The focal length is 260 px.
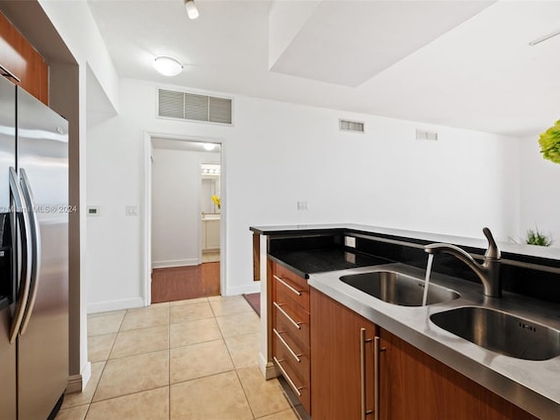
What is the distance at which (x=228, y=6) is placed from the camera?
197 cm

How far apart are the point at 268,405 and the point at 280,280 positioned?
77 cm

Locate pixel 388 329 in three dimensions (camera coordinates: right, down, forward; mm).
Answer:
(351, 390, 874)

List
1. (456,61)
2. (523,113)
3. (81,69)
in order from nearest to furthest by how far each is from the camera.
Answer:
(81,69) < (456,61) < (523,113)

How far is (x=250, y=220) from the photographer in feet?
12.0

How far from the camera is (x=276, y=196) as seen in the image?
12.5 feet

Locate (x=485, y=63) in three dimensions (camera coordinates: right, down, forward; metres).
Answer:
(2.23, -1.60, 2.99)

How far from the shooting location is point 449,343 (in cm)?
70

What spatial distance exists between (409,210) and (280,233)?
398 cm

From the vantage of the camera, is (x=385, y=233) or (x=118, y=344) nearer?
(x=385, y=233)

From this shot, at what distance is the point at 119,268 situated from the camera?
118 inches

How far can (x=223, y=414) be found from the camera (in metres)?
1.54

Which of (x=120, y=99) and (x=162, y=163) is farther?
(x=162, y=163)

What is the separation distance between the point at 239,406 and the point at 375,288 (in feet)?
3.63

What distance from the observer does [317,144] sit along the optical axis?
415 cm

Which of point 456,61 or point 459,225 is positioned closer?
point 456,61

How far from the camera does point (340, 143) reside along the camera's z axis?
4.34 meters

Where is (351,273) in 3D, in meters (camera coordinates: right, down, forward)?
(0.37, 0.33, 1.40)

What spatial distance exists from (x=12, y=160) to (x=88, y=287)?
2.44m

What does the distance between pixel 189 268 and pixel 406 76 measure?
460cm

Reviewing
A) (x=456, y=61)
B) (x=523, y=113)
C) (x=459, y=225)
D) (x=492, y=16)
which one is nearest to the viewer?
(x=492, y=16)

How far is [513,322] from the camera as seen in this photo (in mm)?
912

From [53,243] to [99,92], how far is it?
1.70m
